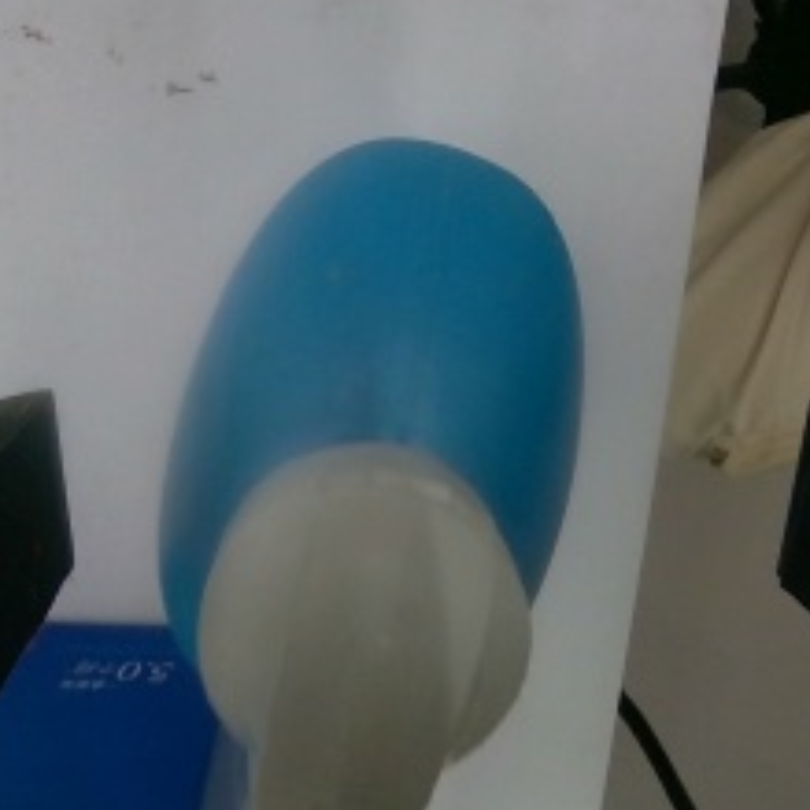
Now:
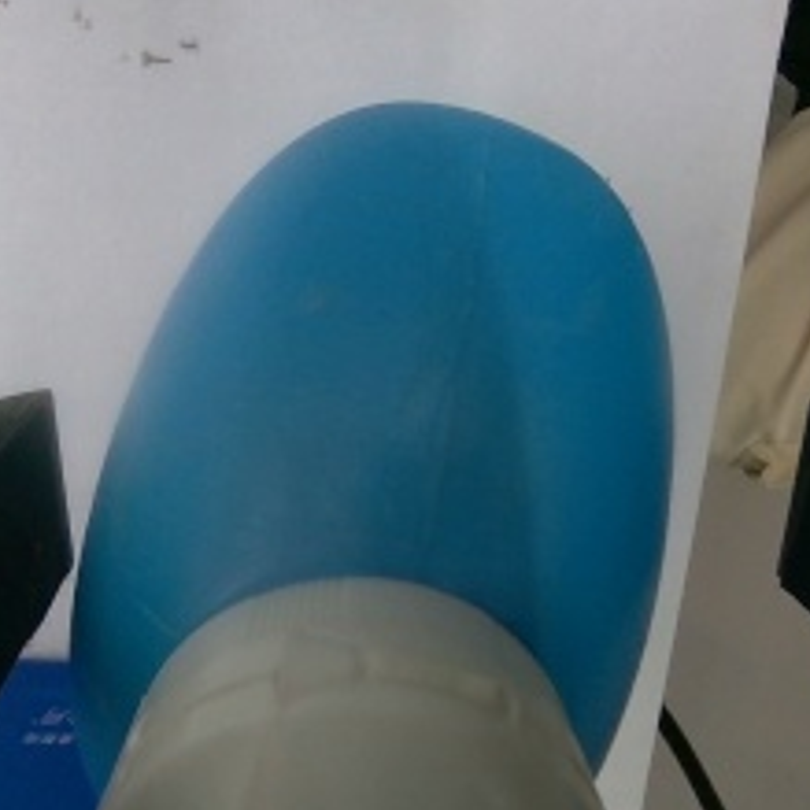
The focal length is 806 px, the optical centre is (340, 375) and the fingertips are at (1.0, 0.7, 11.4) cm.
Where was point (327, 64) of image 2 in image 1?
[327, 95]
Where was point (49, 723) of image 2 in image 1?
[82, 672]
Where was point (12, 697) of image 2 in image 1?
[47, 652]
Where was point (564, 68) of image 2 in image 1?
[530, 99]
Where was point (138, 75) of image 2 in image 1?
[162, 104]
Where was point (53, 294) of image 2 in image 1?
[83, 294]
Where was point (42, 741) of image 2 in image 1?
[77, 686]
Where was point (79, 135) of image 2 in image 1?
[110, 155]
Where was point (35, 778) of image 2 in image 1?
[73, 714]
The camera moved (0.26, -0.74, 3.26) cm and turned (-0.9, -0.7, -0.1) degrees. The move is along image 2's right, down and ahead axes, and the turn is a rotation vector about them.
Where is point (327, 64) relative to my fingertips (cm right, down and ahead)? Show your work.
Match in image 1: (327, 95)
Lens distortion: small
Without the rotation = (327, 95) rotated by (0.9, 0.7, 0.1) degrees = (337, 81)
Disparity in y = 81 - 64 = 17 px
Pixels from centre = 81 - 375 = -294 px
Depth = (focal length * move down - pixels from centre * move ahead) / disparity = (806 * (-0.74) - (-294) * 3.26) / 17 = (-596.44 - (-958.44)) / 17 = 362 / 17 = 21.3 cm
Right of the camera = (x - centre x) * depth / focal length = (327 - 340) * 21.3 / 806 = -0.3 cm
Down from the camera = (y - centre y) * depth / focal length = (64 - 375) * 21.3 / 806 = -8.2 cm
Offset = (right, down, depth) - fingertips = (-0.3, -8.2, 21.3) - (1.0, 0.7, 11.4) = (-1.3, -8.9, 9.9) cm
Would the fingertips close on that exact spot? no
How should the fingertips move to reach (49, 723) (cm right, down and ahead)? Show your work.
Match in image 1: (82, 672)
Lens distortion: small
Without the rotation = (82, 672) rotated by (0.9, 0.7, 0.1) degrees = (94, 656)
Disparity in y = 656 - 723 = -67 px
Pixels from centre = 656 - 375 = 281 px
Depth = (focal length * move down - pixels from centre * move ahead) / disparity = (806 * (-0.74) - 281 * 3.26) / (-67) = (-596.44 - 916.06) / (-67) = -1512.5 / (-67) = 22.6 cm
Right of the camera = (x - centre x) * depth / focal length = (49 - 340) * 22.6 / 806 = -8.2 cm
Down from the camera = (y - centre y) * depth / focal length = (723 - 375) * 22.6 / 806 = 9.8 cm
Offset = (right, down, depth) - fingertips = (-8.2, 9.8, 22.6) - (1.0, 0.7, 11.4) = (-9.2, 9.1, 11.2) cm
Would the fingertips close on that exact spot? no
